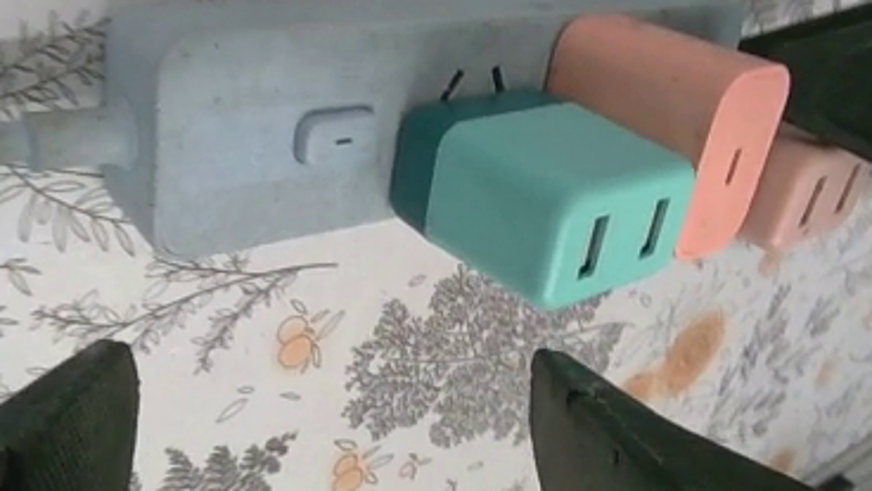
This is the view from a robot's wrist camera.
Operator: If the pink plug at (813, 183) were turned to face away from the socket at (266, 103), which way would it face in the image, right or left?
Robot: right
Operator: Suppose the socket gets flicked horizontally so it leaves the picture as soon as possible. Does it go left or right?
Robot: left
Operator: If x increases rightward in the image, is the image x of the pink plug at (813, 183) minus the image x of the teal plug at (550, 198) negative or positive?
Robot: positive
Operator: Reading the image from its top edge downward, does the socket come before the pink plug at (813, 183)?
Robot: yes
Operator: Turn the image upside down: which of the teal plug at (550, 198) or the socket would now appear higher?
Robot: the teal plug
